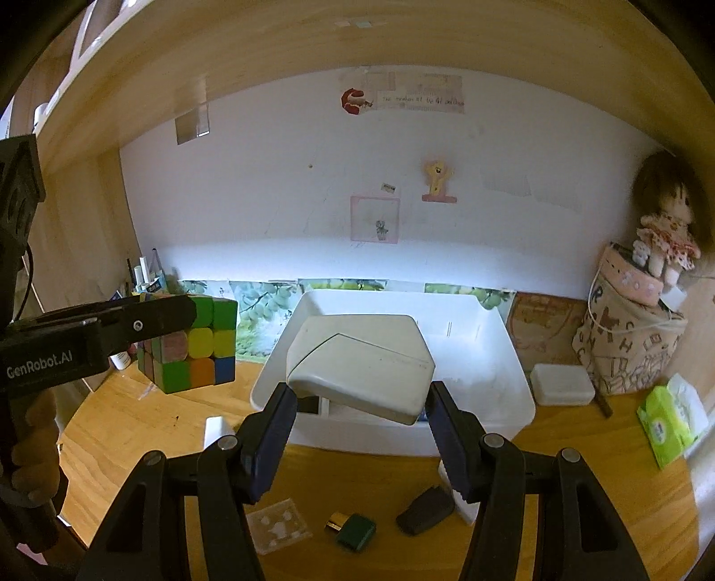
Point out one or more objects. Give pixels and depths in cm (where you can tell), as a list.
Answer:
- white bin (505, 393): 31.7 cm
- counter (134, 429)
- white case (362, 364): 10.9 cm

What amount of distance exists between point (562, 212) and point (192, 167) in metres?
0.62

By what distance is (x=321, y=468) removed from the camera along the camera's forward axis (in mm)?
292

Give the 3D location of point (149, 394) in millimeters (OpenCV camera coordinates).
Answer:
(-382, 141, 374)

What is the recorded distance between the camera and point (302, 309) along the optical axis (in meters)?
0.43

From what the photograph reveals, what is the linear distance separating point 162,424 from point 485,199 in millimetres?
594

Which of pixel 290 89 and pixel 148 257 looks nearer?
pixel 290 89

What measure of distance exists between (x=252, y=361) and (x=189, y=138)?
420 mm

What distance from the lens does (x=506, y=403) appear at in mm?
309

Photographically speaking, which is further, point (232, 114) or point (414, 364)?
point (232, 114)

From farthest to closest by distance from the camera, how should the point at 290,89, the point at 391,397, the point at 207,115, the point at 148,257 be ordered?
1. the point at 148,257
2. the point at 207,115
3. the point at 290,89
4. the point at 391,397

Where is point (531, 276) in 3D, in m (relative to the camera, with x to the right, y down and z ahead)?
(0.278, -0.064, 0.390)

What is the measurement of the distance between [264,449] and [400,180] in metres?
0.37

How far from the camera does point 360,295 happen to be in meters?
0.45

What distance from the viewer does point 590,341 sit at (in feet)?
1.18

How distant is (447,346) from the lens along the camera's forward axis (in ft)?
1.48

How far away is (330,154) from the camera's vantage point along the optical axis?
34.2 cm

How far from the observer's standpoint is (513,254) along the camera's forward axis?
0.38 m
